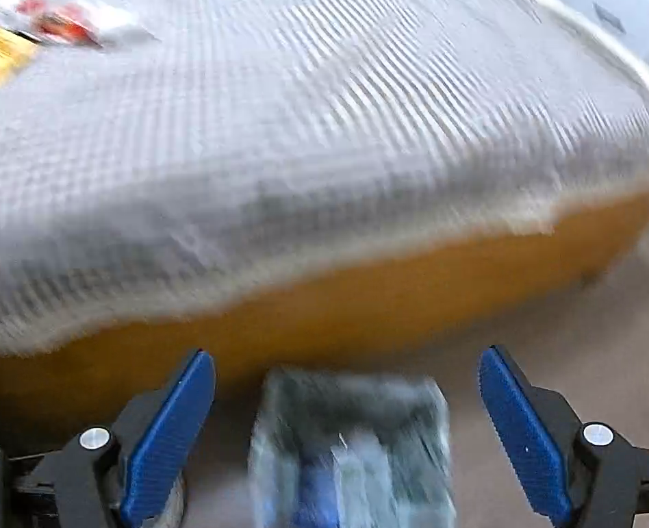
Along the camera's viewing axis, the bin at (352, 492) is 48 centimeters out.
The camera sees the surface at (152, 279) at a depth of 31 centimeters.
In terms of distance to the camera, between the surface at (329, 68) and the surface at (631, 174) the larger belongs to the surface at (631, 174).
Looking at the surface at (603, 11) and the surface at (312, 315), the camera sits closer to the surface at (312, 315).
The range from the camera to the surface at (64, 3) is 39 centimeters.
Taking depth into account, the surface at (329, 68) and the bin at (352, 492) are 49 centimeters apart.
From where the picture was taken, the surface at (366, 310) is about 51 centimeters away.
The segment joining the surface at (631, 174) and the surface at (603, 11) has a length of 98 centimeters.
